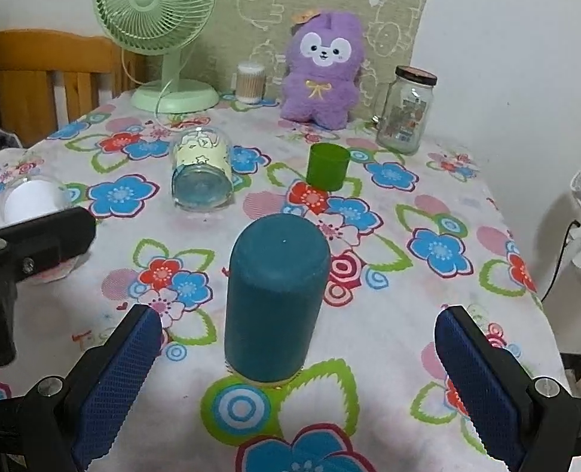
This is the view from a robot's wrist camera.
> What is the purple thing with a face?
a plush toy
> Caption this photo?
A gripper reaches towards a teal cup on a table with a floral cloth.
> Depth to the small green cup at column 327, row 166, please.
17.6 inches
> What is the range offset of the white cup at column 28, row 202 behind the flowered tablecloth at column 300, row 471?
2.4 inches
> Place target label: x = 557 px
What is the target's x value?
557 px
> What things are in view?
teal cup, small green cup, purple plush toy, green fan, glass jar, clear container, floral tablecloth, wooden chair, black gripper
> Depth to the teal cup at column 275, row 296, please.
7.2 inches
